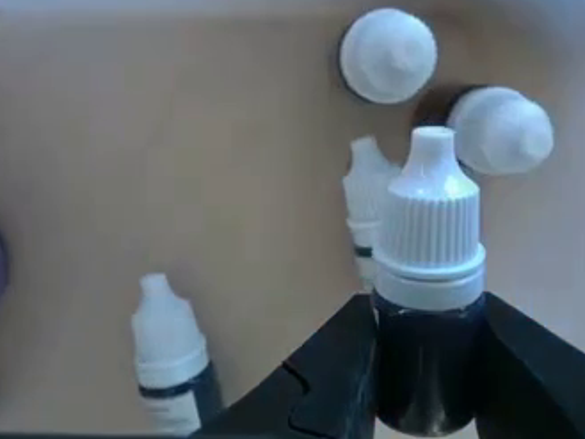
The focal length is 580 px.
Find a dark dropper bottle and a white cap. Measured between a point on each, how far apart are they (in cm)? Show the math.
Dark dropper bottle: pixel (429, 249), depth ≈ 8.8 cm
White cap: pixel (516, 134), depth ≈ 12.6 cm
Difference across the image ≈ 3.4 cm
Depth difference = 12.6 − 8.8 = 3.8 cm
Total distance = √(difference across the image² + depth difference²) = √(3.4² + 3.8²) = 5.1 cm
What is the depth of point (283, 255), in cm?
15.6
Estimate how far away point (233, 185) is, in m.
0.150
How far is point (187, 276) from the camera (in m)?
0.154
